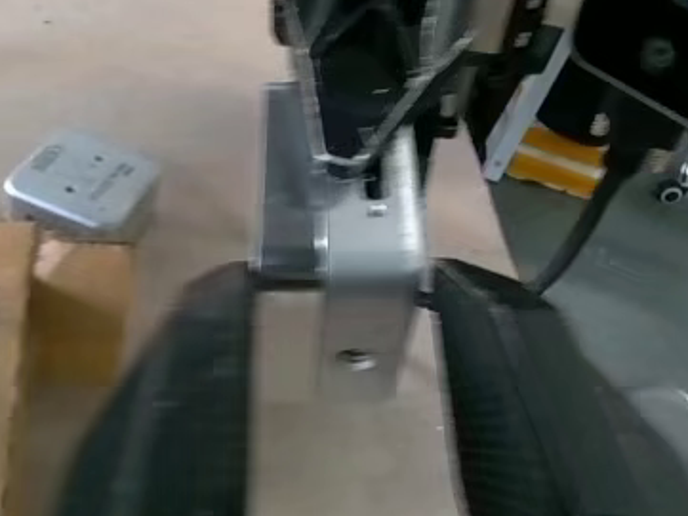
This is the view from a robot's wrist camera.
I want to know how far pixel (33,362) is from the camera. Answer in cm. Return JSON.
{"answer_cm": 18.6}
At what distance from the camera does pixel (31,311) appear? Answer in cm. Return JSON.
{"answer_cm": 17.8}
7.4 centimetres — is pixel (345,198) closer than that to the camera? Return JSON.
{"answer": false}
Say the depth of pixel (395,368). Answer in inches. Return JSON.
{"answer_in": 4.5}
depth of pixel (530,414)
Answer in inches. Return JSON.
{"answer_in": 2.7}
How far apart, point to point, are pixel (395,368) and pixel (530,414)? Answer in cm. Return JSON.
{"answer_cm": 4.8}
